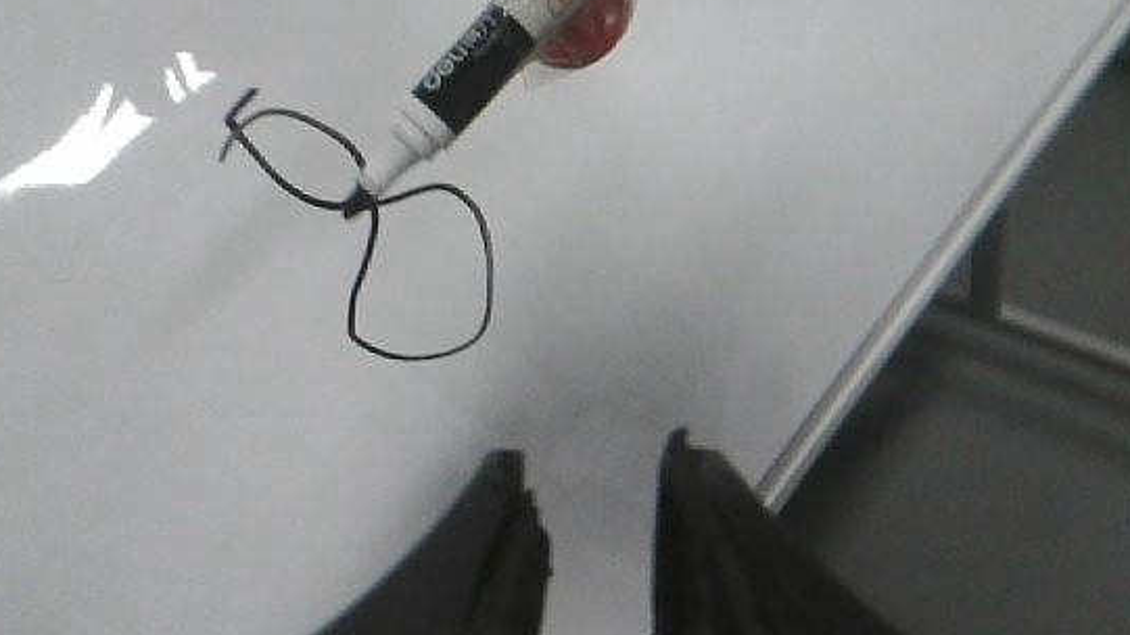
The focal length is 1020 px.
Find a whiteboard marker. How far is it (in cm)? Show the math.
Position in the image: (525, 15)
Edge pixels: (463, 34), (509, 77)
Apparent span = √((509 - 463)² + (77 - 34)²) = 63 px
Actual span ≈ 1.3 cm
Depth = focal length × actual span / apparent span = 1020 × 1.3 / 63 = 21.0 cm
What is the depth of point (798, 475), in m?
0.484
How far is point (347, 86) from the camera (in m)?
0.376
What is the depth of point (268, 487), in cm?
35.5
